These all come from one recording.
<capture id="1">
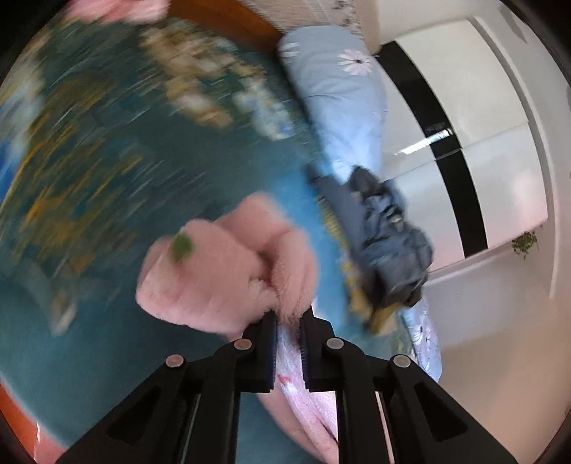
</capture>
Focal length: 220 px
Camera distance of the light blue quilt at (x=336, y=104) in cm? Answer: approximately 60.0 centimetres
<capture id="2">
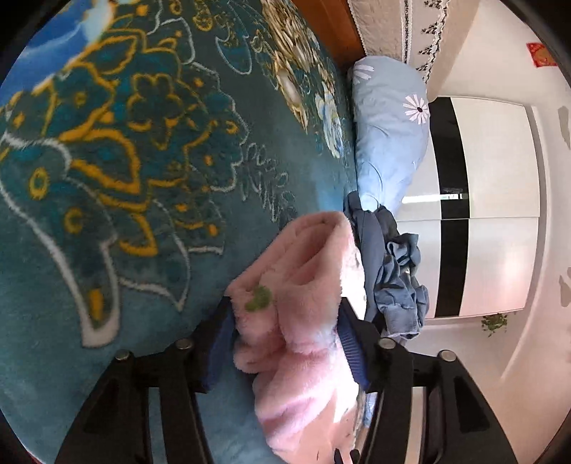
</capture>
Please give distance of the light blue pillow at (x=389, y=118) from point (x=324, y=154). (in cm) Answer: approximately 45.9 centimetres
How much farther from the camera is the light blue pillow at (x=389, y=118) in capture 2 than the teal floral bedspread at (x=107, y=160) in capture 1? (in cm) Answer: 46.0 centimetres
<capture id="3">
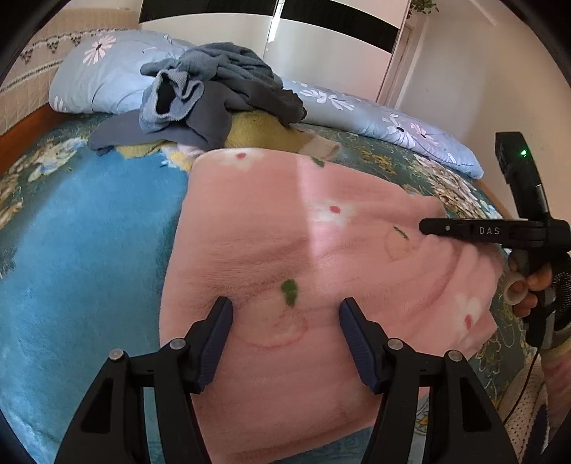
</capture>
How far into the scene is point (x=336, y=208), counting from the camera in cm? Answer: approximately 16.1 centimetres
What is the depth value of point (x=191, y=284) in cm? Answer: approximately 11.5 centimetres
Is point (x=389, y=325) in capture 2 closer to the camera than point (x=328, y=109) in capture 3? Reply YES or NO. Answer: YES
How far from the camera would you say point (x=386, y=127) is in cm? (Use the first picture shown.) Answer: approximately 145.8 centimetres
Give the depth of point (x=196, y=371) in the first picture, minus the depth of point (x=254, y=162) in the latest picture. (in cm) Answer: -10.3 centimetres
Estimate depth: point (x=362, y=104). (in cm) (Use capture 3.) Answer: approximately 71.4 centimetres
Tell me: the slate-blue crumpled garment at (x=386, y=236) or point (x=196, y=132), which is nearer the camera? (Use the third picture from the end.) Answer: point (x=196, y=132)
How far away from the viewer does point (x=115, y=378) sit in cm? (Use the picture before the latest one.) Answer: approximately 5.1 centimetres
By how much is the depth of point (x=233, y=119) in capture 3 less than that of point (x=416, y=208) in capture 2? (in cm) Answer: 134.2 centimetres
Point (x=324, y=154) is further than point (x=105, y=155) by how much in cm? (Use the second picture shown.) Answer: approximately 30.2 centimetres
